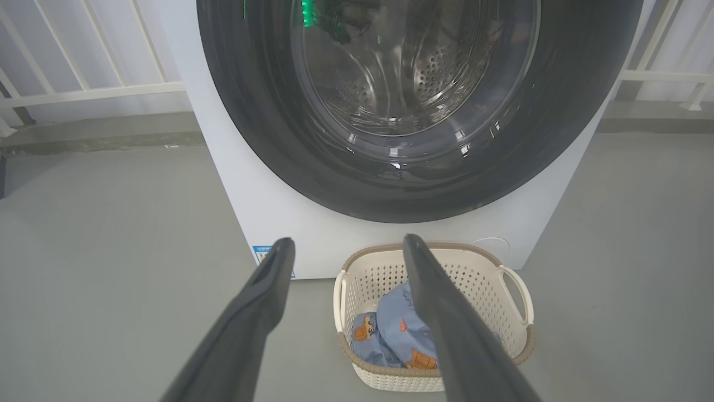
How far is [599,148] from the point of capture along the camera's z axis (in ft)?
3.42

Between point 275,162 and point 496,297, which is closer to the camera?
point 275,162

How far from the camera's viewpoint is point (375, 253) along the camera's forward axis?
20.24 inches

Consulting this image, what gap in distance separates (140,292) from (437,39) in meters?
0.76

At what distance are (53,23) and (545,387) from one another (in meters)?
1.79

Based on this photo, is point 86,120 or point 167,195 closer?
point 167,195

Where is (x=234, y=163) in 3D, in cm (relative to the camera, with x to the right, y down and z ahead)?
(-18.3, -4.8, 42.1)

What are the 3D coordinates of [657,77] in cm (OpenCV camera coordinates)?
(131.0, -51.1, 112.6)

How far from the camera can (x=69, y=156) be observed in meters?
1.14

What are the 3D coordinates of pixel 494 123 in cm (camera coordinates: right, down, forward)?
(19.2, -10.0, 37.8)

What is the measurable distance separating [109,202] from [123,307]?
0.47 metres

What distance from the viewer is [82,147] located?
1.15 metres

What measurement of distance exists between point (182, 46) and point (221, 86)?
0.07m

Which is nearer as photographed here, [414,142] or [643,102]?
[414,142]

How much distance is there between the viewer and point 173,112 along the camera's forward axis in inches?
51.58

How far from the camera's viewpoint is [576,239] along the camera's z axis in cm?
67.8

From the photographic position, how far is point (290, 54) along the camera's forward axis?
335 millimetres

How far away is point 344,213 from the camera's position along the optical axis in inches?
17.22

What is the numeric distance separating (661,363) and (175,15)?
896mm

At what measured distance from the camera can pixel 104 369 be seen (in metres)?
0.47

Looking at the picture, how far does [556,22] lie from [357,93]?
0.25 metres

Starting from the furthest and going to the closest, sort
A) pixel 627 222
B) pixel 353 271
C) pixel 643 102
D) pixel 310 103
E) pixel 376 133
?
1. pixel 643 102
2. pixel 627 222
3. pixel 353 271
4. pixel 376 133
5. pixel 310 103

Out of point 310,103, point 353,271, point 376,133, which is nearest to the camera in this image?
point 310,103
